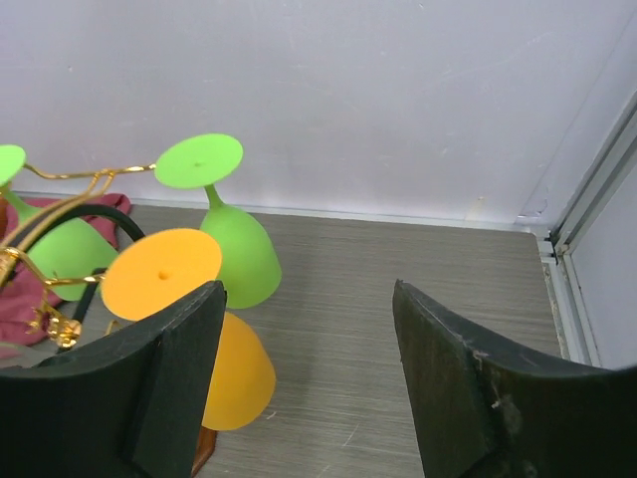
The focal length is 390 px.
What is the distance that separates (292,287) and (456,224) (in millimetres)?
272

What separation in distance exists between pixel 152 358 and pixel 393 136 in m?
0.49

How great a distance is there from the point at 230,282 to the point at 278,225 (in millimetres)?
250

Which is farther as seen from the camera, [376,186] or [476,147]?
[376,186]

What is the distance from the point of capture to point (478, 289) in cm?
52.2

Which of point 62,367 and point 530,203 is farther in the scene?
point 530,203

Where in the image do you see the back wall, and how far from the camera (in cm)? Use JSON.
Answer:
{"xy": [398, 90], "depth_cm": 47.1}

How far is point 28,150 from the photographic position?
0.66m

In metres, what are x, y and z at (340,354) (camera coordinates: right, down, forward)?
(0.034, 0.137, 0.483)

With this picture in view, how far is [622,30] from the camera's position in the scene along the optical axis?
1.256ft

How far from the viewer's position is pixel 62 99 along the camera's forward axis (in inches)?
22.35

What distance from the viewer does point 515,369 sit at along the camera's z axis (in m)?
0.06

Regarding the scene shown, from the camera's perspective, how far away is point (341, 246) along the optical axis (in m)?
0.59

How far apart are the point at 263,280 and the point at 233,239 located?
5.9 cm

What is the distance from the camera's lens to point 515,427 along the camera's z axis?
61mm

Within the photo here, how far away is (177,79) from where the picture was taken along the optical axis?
1.679 feet

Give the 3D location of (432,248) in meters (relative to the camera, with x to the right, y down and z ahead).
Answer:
(0.174, 0.007, 0.571)
